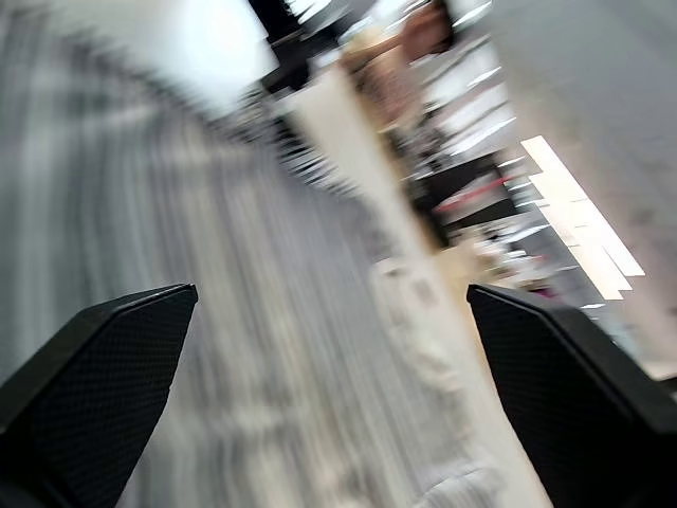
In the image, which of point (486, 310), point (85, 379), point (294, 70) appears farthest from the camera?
point (294, 70)

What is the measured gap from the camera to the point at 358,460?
20.0cm

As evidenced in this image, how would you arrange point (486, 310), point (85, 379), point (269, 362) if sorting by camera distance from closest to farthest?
1. point (85, 379)
2. point (486, 310)
3. point (269, 362)

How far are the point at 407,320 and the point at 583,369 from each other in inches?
12.45

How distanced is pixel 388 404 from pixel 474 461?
0.149 m

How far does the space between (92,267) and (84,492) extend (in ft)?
0.334

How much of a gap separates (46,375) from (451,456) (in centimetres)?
32.3

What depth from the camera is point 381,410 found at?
0.801ft

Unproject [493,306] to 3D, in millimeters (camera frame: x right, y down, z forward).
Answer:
(41, 8, 83)

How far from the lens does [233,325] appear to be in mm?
172

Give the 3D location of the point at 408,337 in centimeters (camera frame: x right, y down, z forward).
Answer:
(7.9, 6.8, 34.8)

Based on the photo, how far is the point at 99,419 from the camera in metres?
0.061

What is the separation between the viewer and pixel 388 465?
0.220 metres

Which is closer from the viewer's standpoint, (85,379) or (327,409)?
(85,379)

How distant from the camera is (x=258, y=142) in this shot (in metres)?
0.287

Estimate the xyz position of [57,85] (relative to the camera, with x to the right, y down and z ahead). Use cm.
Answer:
(-13.5, -9.2, 15.4)

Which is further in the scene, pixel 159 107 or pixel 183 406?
pixel 159 107

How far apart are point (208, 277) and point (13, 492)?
0.134 metres

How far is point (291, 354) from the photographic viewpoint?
19.6 centimetres

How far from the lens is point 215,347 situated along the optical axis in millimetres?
158

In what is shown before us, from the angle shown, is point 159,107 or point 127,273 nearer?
point 127,273

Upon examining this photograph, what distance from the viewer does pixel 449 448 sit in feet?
0.981

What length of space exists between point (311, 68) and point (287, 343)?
218 mm
